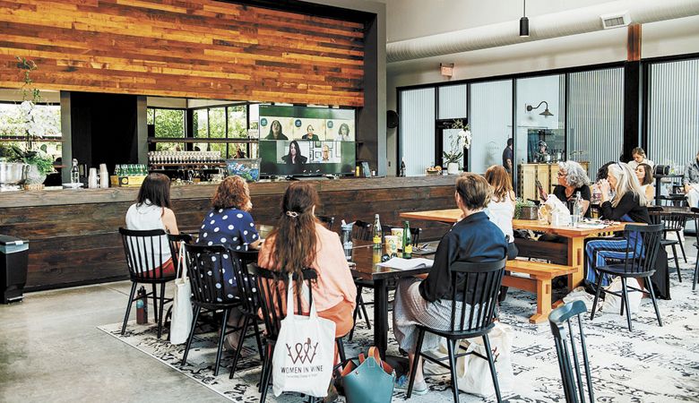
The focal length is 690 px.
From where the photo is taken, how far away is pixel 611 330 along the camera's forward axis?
5566mm

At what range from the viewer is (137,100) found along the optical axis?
29.2 ft

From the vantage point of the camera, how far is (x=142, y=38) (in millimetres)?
8766

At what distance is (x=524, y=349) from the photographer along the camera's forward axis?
5039 mm

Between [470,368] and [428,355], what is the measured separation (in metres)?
0.52

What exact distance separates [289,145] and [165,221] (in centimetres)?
519

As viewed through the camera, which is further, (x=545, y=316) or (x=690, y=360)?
(x=545, y=316)

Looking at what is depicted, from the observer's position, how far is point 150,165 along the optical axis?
9562mm

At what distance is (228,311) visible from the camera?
4.69 meters

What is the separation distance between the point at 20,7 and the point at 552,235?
6354 mm

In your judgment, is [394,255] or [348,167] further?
[348,167]

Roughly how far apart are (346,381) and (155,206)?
2727mm

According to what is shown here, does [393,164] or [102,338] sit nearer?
[102,338]

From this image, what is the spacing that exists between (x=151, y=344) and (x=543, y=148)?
9734 mm

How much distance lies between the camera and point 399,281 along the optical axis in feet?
14.3

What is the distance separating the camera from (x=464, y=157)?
1442cm

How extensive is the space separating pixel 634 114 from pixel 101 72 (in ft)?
27.7

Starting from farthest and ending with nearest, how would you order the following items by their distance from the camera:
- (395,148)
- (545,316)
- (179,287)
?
(395,148), (545,316), (179,287)

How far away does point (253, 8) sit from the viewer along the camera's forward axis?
9969 mm

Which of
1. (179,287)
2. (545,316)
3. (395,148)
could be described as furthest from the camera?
(395,148)

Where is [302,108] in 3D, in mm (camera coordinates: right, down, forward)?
(-740, -1459, 10828)

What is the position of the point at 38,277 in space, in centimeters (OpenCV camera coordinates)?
(-318, 77, 704)

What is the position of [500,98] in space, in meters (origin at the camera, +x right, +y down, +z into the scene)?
(3.02, -2.05, 13.76)
